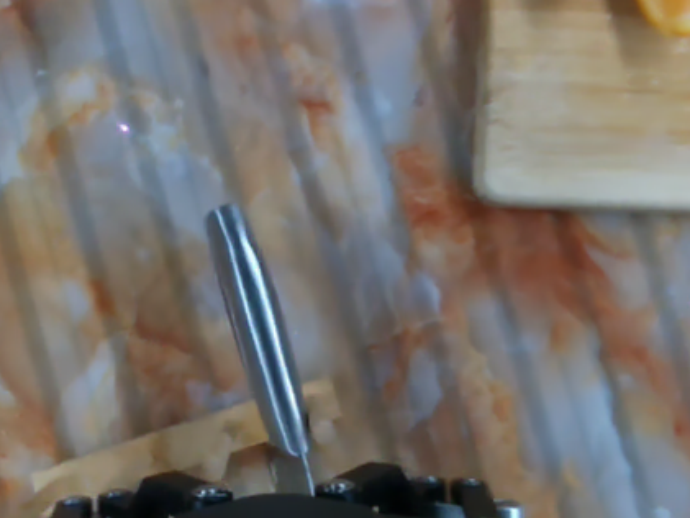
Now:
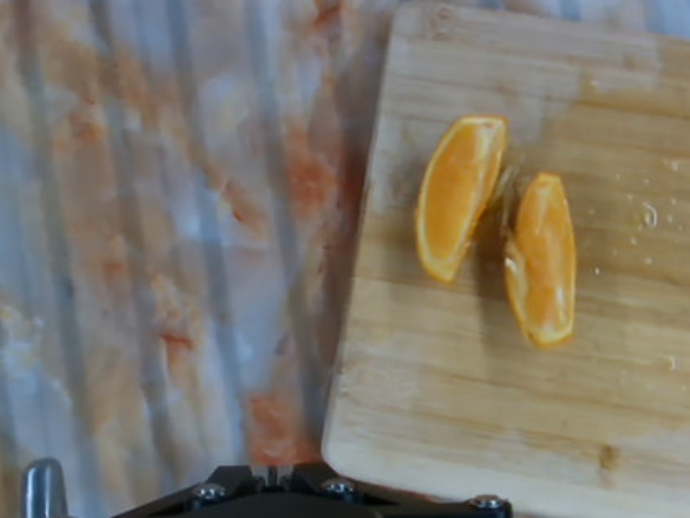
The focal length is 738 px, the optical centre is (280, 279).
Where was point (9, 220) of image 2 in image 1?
[135, 7]
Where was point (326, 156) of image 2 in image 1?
out of view
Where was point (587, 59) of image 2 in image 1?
out of view
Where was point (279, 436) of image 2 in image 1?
[428, 184]
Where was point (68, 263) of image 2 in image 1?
[199, 42]
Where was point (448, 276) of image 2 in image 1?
out of view
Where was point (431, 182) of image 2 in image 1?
out of view
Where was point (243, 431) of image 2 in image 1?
[393, 184]
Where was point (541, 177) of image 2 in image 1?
out of view
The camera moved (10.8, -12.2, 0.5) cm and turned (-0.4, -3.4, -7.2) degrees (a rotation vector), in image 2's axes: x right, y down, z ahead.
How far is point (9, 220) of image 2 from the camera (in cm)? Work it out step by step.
Match in image 1: (135, 7)
Lens distortion: small
With the camera's turn undone = (135, 7) rotated by (0.4, 3.4, 7.2) degrees = (215, -10)
Parallax in y = -10 - 220 = -230 px
Pixels from centre = -10 - 279 = -289 px
Depth = (focal length * move down - pixels from centre * move ahead) / parallax = (738 * (-12.2) - (-289) * 0.5) / (-230) = (-9003.6 - (-144.5)) / (-230) = -8859.1 / (-230) = 38.5 cm
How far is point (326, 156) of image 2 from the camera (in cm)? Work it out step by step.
Match in image 1: out of view, so can't triangulate
Depth by eye ~ 38.4 cm
